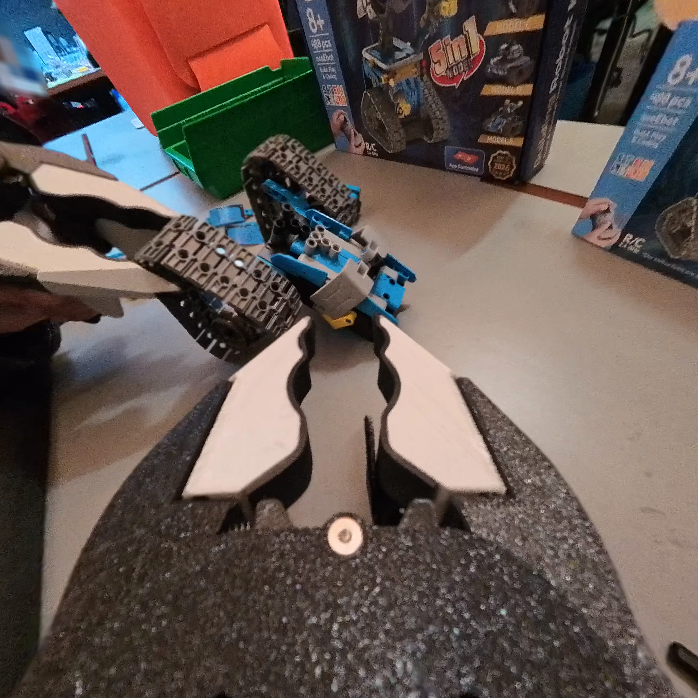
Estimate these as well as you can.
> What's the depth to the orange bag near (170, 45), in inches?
19.0 in
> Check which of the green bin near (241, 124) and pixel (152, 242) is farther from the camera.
the green bin near (241, 124)
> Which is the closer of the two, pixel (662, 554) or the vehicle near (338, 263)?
pixel (662, 554)
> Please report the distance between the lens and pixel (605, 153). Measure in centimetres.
32.7 cm
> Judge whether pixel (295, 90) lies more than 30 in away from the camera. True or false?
false
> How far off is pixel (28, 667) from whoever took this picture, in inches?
5.7 in
